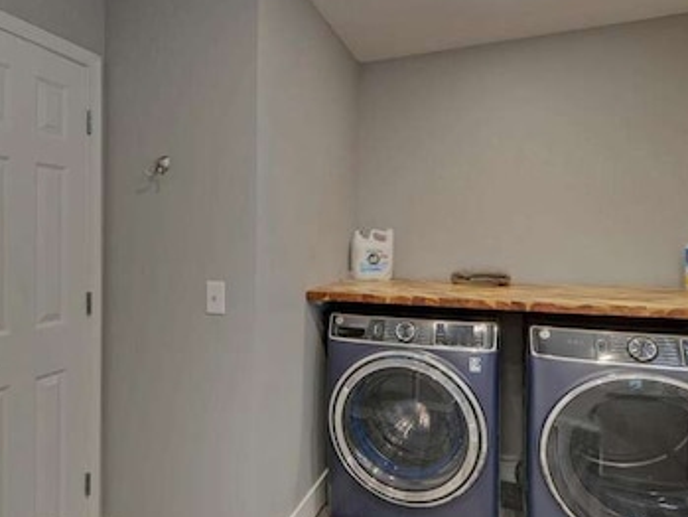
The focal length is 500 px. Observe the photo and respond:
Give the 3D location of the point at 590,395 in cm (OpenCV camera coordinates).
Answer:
(88, 51, 201)

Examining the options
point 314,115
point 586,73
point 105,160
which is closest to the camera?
point 105,160

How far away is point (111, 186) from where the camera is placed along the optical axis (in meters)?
1.96

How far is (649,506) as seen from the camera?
203cm

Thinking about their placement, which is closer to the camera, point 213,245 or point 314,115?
point 213,245

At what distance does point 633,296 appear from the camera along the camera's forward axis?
229 centimetres

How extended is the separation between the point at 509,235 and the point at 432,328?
1.01 metres

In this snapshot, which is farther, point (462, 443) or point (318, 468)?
point (318, 468)

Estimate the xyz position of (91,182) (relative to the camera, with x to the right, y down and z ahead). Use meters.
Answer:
(-1.02, -0.30, 1.90)

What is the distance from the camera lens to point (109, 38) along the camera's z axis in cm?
198

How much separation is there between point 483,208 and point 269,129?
59.6 inches

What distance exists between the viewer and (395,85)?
3.10 metres

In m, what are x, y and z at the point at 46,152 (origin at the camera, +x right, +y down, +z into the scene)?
(-1.08, -0.38, 1.69)

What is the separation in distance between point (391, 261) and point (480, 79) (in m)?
1.11

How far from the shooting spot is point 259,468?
1853mm

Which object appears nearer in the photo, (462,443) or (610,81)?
(462,443)

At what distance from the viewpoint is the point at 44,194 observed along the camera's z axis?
169 cm

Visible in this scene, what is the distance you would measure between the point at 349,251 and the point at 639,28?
1.78 meters

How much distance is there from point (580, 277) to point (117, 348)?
7.65 ft

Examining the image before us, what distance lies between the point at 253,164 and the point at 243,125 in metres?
0.15

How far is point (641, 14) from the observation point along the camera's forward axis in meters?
2.69

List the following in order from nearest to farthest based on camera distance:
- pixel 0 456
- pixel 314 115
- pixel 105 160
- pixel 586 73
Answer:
pixel 0 456 < pixel 105 160 < pixel 314 115 < pixel 586 73

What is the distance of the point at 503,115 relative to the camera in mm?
2934
